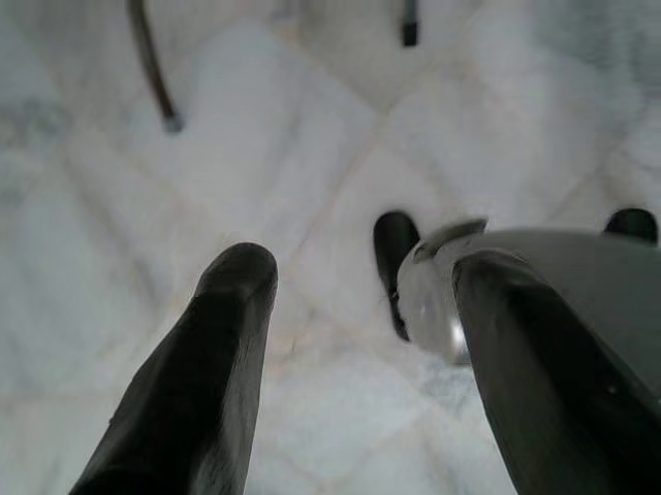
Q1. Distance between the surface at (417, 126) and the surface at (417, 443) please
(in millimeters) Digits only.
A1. 480

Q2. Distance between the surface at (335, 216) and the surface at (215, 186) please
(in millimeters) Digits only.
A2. 184

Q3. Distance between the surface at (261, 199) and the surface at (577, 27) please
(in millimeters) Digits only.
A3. 504

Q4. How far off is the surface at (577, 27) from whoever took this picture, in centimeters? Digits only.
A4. 57.9

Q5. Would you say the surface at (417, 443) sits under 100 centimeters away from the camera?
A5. Yes

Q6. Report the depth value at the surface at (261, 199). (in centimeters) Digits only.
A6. 62.9

